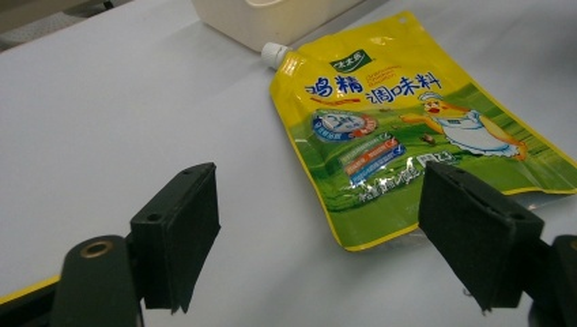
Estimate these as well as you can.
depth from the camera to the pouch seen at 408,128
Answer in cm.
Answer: Approximately 17.3 centimeters.
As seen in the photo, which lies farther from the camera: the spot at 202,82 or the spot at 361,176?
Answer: The spot at 202,82.
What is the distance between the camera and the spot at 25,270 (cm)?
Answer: Approximately 17.0 centimeters.
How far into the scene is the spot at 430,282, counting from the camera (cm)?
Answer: Approximately 14.6 centimeters.
